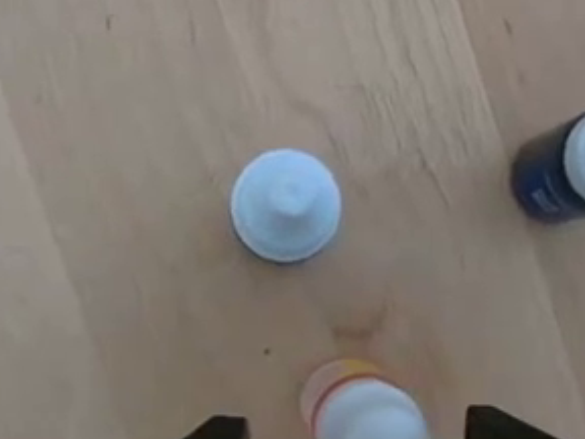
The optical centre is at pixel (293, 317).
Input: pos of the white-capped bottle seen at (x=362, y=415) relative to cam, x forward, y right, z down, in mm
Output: (99, 10, 14)
